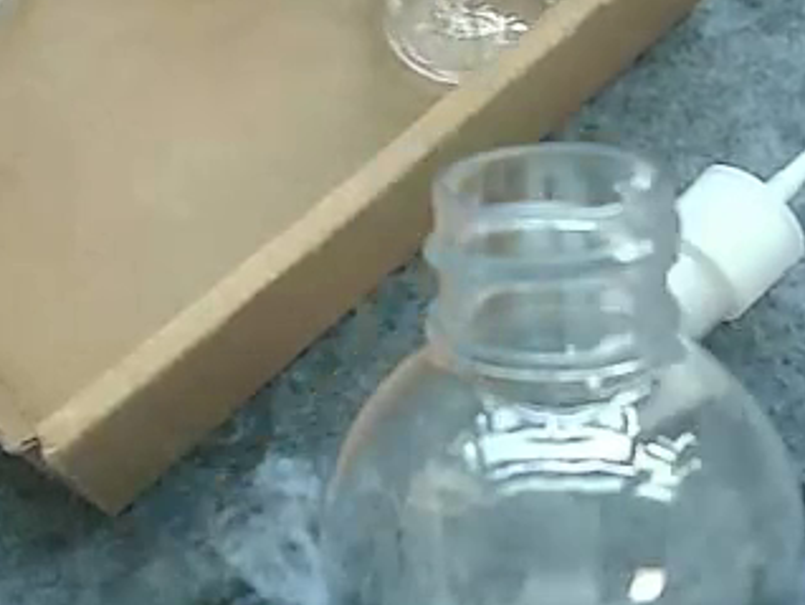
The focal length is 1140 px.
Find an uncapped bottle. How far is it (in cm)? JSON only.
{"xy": [548, 482], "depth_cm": 9.0}
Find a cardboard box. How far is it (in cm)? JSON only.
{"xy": [158, 231], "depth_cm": 21.1}
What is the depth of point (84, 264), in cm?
20.8
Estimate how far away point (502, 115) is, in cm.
18.6
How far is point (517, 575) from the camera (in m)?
0.090
